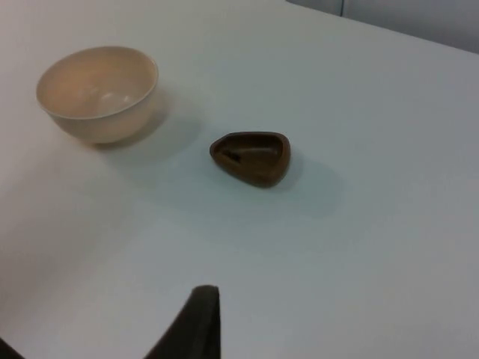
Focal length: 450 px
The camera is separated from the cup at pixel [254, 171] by 50.5 centimeters.
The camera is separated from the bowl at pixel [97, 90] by 61.7 centimeters.
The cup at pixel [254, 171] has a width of 8.8 centimeters.
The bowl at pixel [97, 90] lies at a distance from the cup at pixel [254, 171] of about 26.2 centimeters.
